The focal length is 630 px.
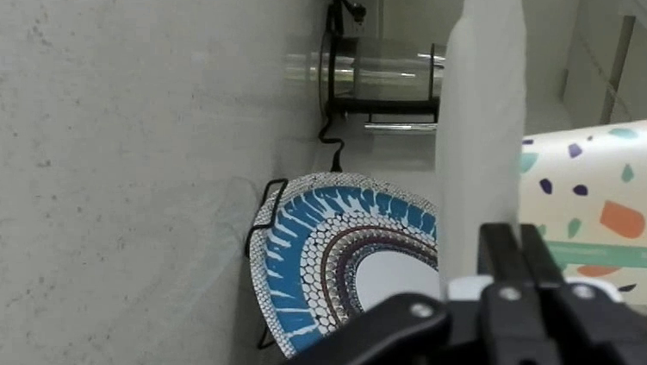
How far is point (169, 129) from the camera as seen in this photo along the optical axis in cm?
42.8

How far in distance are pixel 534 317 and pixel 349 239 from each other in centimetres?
64.6

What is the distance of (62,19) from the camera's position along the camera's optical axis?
0.967ft

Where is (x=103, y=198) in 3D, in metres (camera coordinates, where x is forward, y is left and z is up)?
(0.341, 0.113, -0.009)

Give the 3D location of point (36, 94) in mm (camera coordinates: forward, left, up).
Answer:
(278, 119, 37)

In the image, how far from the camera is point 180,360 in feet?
1.55

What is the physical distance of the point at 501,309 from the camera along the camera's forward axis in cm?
11.7

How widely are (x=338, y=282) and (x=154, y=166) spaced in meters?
0.33

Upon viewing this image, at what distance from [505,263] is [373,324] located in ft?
0.13

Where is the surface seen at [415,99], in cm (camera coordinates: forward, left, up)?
(114.3, -16.9, 15.1)

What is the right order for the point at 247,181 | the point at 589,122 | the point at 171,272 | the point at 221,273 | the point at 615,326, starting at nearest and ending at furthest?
the point at 615,326 < the point at 171,272 < the point at 221,273 < the point at 247,181 < the point at 589,122

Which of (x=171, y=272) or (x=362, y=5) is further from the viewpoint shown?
(x=362, y=5)

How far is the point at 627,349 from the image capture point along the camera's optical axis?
0.315ft

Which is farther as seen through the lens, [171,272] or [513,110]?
[171,272]

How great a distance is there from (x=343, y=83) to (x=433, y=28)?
33.1 cm

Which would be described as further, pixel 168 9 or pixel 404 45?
pixel 404 45

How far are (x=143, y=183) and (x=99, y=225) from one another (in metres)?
0.06

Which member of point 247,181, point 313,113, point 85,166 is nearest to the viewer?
point 85,166

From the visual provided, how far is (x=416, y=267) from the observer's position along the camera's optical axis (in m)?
0.78

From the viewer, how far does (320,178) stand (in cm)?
81.0

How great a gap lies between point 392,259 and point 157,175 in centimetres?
41.8

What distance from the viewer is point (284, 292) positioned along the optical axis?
0.64m

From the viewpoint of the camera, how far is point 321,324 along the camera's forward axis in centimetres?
63.2
